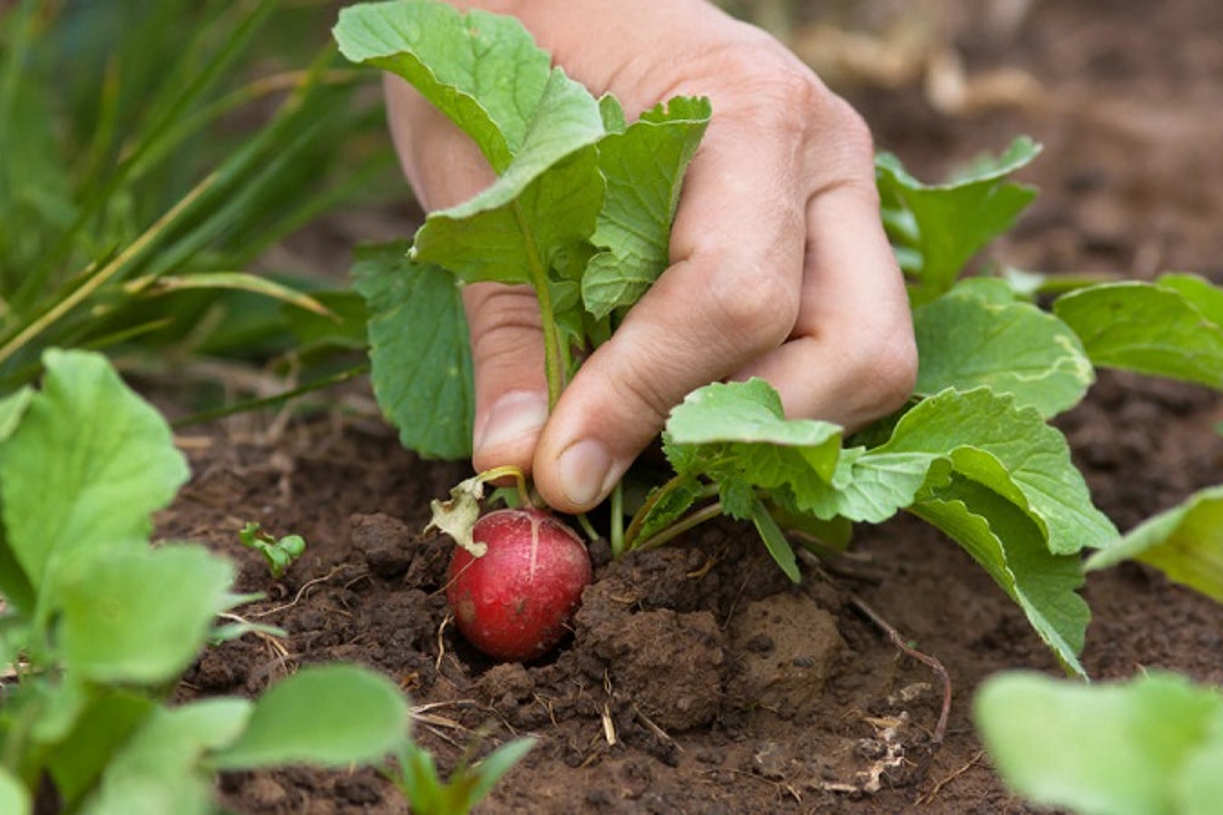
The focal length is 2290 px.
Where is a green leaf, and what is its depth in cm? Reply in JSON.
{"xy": [84, 466], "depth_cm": 40.0}
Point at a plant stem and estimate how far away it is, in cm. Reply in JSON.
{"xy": [544, 314], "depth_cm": 48.5}
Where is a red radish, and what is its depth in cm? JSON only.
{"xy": [519, 584], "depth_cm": 46.6}
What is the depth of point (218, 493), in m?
0.56
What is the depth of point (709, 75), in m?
0.51
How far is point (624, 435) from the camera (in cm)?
47.4
